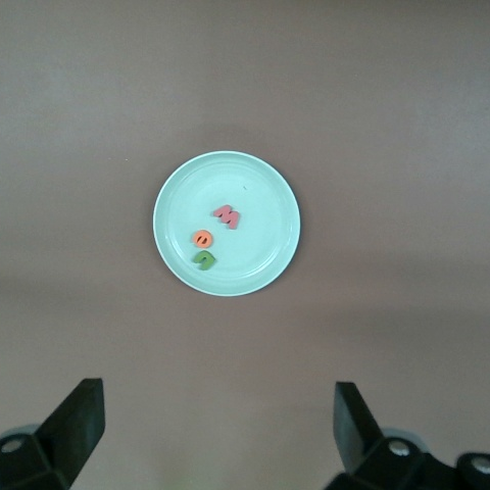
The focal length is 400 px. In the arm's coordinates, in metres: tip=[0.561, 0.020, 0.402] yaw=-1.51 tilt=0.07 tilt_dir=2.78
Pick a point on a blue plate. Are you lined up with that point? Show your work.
Blue plate: pixel (253, 252)
Going straight down, the gripper lands at: (245, 238)
Error right in the picture ≈ 0.011 m
Error up in the picture ≈ -0.020 m
Picture right, in the arm's axes = (cos(yaw), sin(yaw)) = (cos(-1.51), sin(-1.51)) = (0.061, -0.998)
Picture up, in the arm's axes = (-sin(yaw), cos(yaw)) = (0.998, 0.061)
Move = error right × picture right + error up × picture up = 0.011 × (0.061, -0.998) + (-0.020) × (0.998, 0.061) = (-0.019, -0.012) m
Target = tip + move = (0.561, 0.020) + (-0.019, -0.012) = (0.542, 0.008) m
Length of the move = √((-0.019)² + (-0.012)²) = 0.022 m
Lined up (within 0.02 m)? 0.022 ≥ 0.02, so no
